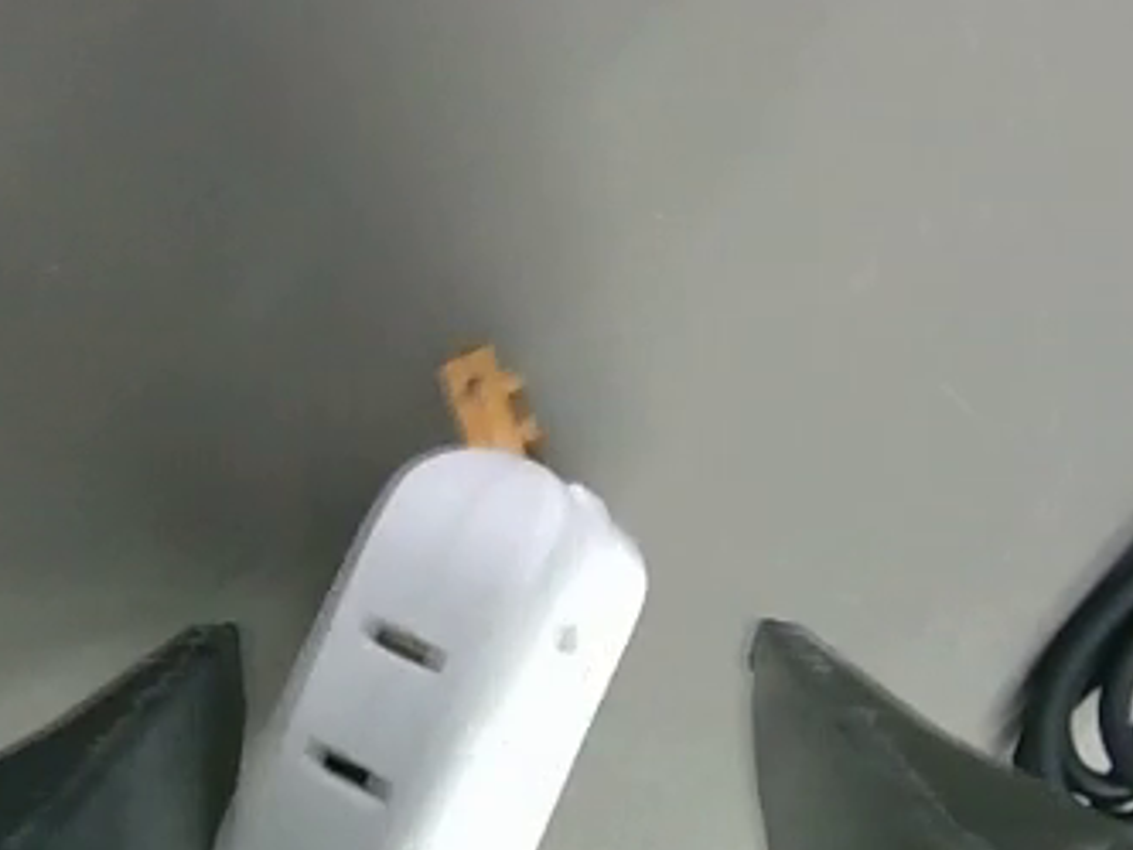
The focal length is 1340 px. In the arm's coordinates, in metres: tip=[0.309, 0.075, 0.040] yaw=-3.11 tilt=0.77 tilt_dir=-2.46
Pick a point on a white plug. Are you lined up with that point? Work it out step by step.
White plug: at (411, 762)
Where the gripper would land if lowered vertically: (367, 565)
Gap right in the image: about -0.023 m (measured in the arm's xy plane; from this camera angle, the point appears right of the landing spot)
Gap up in the image: about 0.007 m (measured in the arm's xy plane; from this camera angle, the point appears below the landing spot)
Image right, in the arm's axes = (cos(yaw), sin(yaw)) = (cos(-3.11), sin(-3.11)) = (-1.000, -0.032)
Image up, in the arm's axes = (-sin(yaw), cos(yaw)) = (0.032, -1.000)
Move = gap right * image right + gap up * image up = -0.023 * (-1.000, -0.032) + 0.007 * (0.032, -1.000) = (0.023, -0.006) m
Target = tip + move = (0.309, 0.075) + (0.023, -0.006) = (0.332, 0.069) m
Length of the move = sqrt(0.023^2 + (-0.006)^2) = 0.024 m
Lined up (within 0.02 m)? 0.024 >= 0.02, so no
